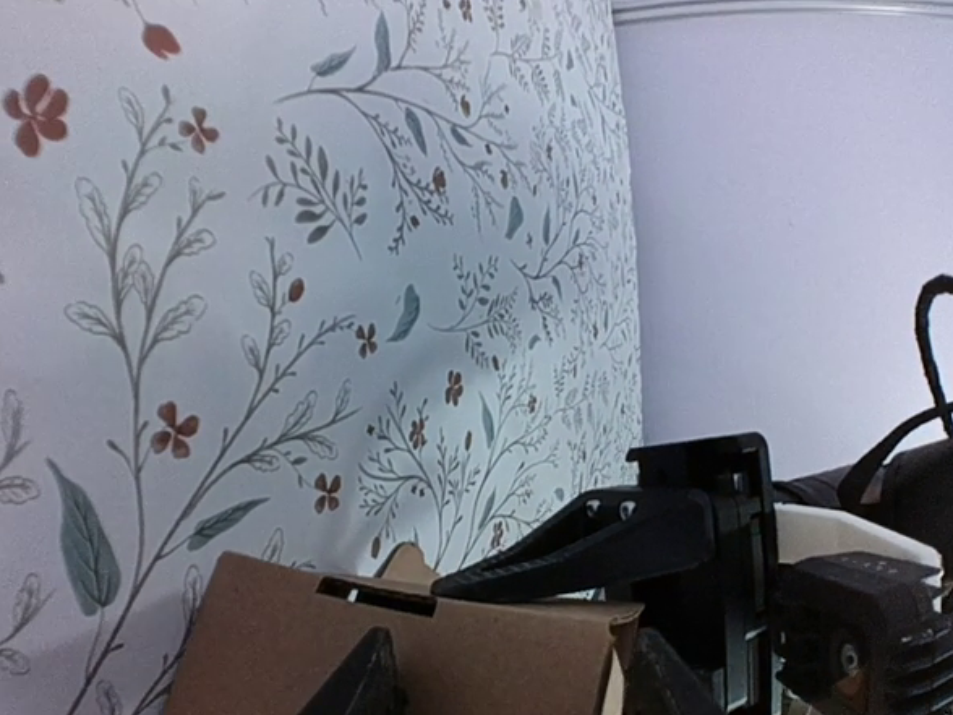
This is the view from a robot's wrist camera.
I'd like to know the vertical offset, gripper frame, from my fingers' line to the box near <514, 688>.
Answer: 1 mm down relative to the gripper axis.
